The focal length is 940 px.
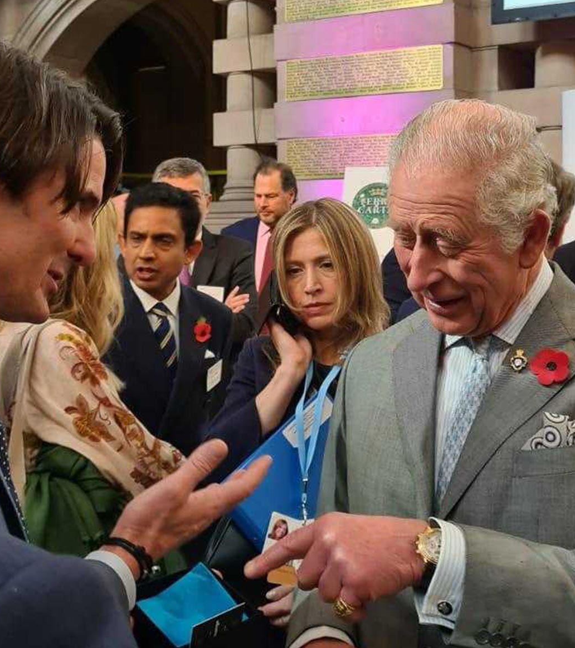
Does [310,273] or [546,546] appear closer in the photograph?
[546,546]

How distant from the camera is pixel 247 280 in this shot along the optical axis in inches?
203

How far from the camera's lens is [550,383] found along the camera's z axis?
131 centimetres

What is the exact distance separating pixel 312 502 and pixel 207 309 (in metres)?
1.60

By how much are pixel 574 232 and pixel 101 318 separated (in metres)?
4.17

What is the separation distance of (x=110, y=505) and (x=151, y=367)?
1.36m

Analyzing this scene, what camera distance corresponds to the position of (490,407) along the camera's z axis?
1328 mm

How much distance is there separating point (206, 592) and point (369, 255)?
1307mm

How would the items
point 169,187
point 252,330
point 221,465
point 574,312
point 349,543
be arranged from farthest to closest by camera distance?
1. point 252,330
2. point 169,187
3. point 221,465
4. point 574,312
5. point 349,543

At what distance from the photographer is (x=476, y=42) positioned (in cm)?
762

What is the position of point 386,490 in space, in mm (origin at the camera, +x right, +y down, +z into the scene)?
(149, 250, 1400)

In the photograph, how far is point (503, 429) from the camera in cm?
130

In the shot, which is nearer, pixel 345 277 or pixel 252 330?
pixel 345 277

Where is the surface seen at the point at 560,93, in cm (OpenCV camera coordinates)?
(205, -173, 708)

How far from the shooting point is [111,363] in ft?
9.58

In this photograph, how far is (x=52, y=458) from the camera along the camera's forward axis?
1.62 m

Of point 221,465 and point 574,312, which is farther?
point 221,465

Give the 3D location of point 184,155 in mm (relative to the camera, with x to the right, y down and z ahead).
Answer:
(-1925, -3146, 17902)

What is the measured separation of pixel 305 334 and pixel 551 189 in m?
1.13

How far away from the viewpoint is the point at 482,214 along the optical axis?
1.34m

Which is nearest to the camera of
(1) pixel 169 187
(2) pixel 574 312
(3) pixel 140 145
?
(2) pixel 574 312

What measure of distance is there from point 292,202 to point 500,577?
5144 millimetres

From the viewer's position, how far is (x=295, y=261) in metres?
2.56
